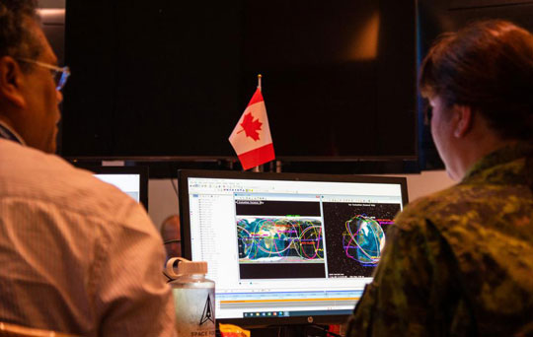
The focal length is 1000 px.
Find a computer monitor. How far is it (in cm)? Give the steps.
Location: (287, 241)
Edges: (183, 241), (384, 239)
Apparent span = √((384 - 183)² + (241 - 239)²) = 201 px
Real span ≈ 52.0 cm
Distance from the camera = focal length × real span / apparent span = 1000 × 52.0 / 201 = 258.7 cm
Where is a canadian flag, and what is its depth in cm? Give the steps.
Location: (253, 134)
Edges: (251, 168), (258, 88)
Apparent span = √((258 - 251)² + (168 - 88)²) = 80 px
Real span ≈ 23.6 cm
Distance from the camera = focal length × real span / apparent span = 1000 × 23.6 / 80 = 295.0 cm
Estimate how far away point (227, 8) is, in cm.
366.2
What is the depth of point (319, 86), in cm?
363.5
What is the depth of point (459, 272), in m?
1.785
